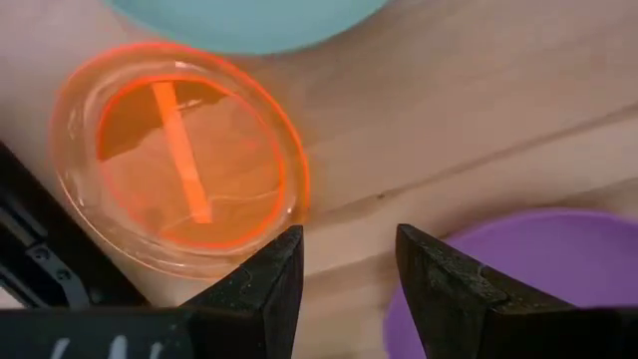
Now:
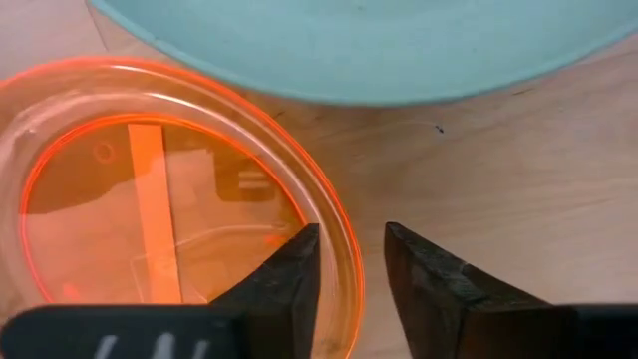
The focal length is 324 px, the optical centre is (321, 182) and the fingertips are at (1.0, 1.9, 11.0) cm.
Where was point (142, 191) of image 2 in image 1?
[169, 135]
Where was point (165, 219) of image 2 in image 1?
[189, 155]
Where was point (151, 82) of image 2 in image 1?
[160, 56]
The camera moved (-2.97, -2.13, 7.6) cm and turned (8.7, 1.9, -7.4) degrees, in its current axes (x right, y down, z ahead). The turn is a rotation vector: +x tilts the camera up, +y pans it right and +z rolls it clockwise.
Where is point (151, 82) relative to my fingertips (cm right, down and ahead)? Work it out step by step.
Same point in image 1: (160, 56)
Lens distortion: small
Corrected for the turn = (160, 56) rotated by (-8.7, -1.9, 7.4) degrees = (169, 89)
Shift in x = 169 - 151 = 18 px
Pixels from centre = 169 - 321 = -152 px
Depth = (focal length × move right - pixels from centre × move ahead) / shift = (324 × (-2.97) - (-152) × 7.6) / 18 = (-962.28 - (-1155.2)) / 18 = 192.92 / 18 = 10.7 cm
Right of the camera = (x - centre x) × depth / focal length = (151 - 321) × 10.7 / 324 = -5.6 cm
Down from the camera = (y - centre y) × depth / focal length = (82 - 182) × 10.7 / 324 = -3.3 cm
Offset = (right, down, depth) - fingertips = (-5.6, -3.3, 10.7) - (1.0, 1.9, 11.0) = (-6.6, -5.2, -0.3) cm
Between the fingers? no
